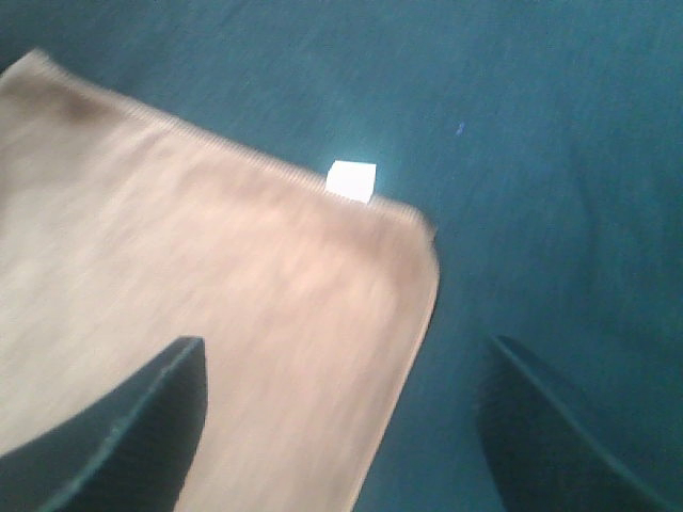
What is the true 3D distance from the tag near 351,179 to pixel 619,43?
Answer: approx 20.5cm
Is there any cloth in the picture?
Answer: Yes, there is cloth in the picture.
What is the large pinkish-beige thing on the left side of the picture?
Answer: It is a piece of soft-looking fabric, perhaps a towel or cloth.
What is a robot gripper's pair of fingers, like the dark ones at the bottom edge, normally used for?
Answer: Grasping and holding objects.
